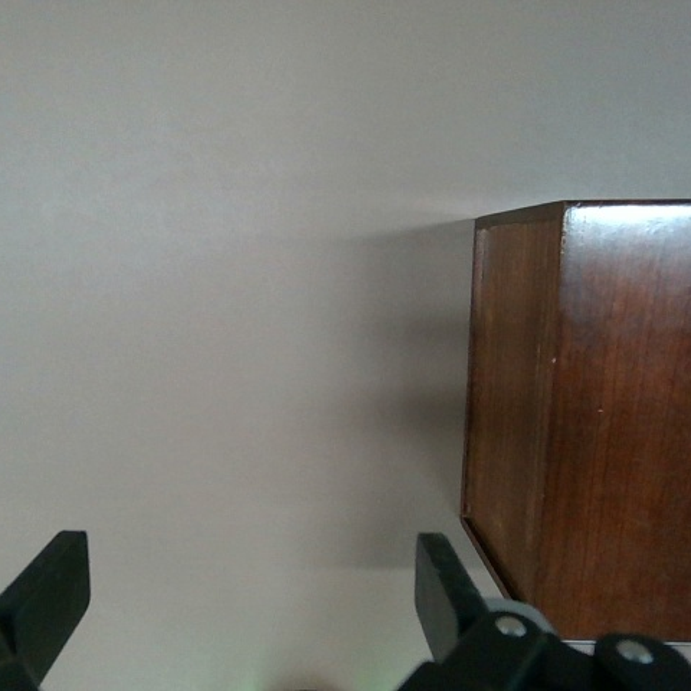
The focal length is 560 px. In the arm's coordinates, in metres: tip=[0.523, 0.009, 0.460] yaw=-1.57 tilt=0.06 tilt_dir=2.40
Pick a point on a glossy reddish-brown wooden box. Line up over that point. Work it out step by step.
Glossy reddish-brown wooden box: pixel (603, 497)
Where the gripper would land: (295, 352)
Gap right in the picture ≈ 0.237 m
Gap up in the picture ≈ -0.085 m
Picture right, in the arm's axes = (cos(yaw), sin(yaw)) = (cos(-1.57), sin(-1.57)) = (0.001, -1.000)
Picture up, in the arm's axes = (-sin(yaw), cos(yaw)) = (1.000, 0.001)
Move = gap right * picture right + gap up * picture up = 0.237 * (0.001, -1.000) + (-0.085) * (1.000, 0.001) = (-0.085, -0.237) m
Target = tip + move = (0.523, 0.009) + (-0.085, -0.237) = (0.438, -0.228) m
Distance to move = sqrt((-0.085)^2 + (-0.237)^2) = 0.252 m
Lined up already (within 0.02 m)? 0.252 >= 0.02, so no
